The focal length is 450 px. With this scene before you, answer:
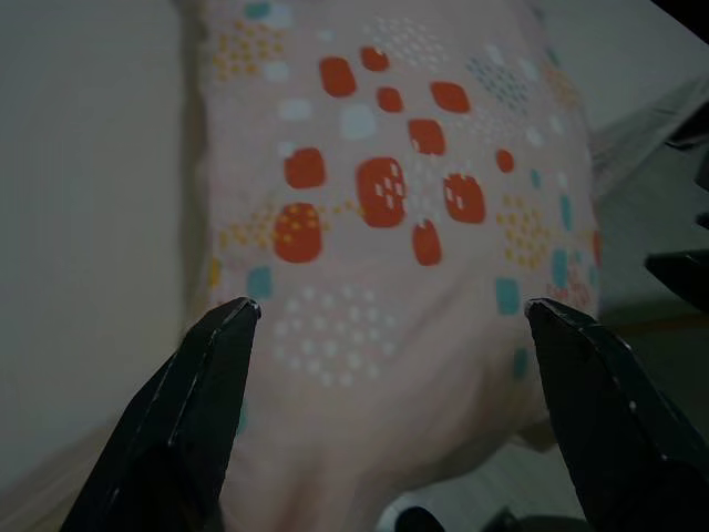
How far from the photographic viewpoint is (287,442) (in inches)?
9.30

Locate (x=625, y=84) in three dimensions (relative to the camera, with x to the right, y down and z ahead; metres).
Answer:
(0.443, -0.296, 0.745)

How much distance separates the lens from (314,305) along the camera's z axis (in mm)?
255

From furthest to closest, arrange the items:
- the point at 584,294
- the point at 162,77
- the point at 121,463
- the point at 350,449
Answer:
the point at 162,77 > the point at 584,294 > the point at 350,449 > the point at 121,463

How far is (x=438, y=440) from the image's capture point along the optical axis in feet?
0.948

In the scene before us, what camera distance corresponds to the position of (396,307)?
26.8 cm

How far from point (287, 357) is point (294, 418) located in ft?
0.104

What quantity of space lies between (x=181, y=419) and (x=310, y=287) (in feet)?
0.615

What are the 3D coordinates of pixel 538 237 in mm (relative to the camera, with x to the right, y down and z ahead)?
(137, -20, 341)

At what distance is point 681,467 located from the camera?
64 millimetres

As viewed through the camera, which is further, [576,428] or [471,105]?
[471,105]

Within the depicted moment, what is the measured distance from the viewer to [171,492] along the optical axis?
2.78 inches

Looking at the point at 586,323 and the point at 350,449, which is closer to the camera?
the point at 586,323

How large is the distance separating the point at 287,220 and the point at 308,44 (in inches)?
5.67

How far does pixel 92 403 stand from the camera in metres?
0.301

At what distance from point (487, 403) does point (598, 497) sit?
0.800ft

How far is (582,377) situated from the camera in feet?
0.284

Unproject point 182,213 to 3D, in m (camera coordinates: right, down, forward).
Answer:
(-0.142, -0.042, 0.369)

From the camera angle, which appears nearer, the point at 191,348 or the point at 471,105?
the point at 191,348

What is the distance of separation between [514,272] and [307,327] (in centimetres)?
15.7

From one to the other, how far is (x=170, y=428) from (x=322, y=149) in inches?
9.46

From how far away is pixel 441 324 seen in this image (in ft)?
0.922

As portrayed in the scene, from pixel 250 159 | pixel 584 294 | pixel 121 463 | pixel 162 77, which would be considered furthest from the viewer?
pixel 162 77
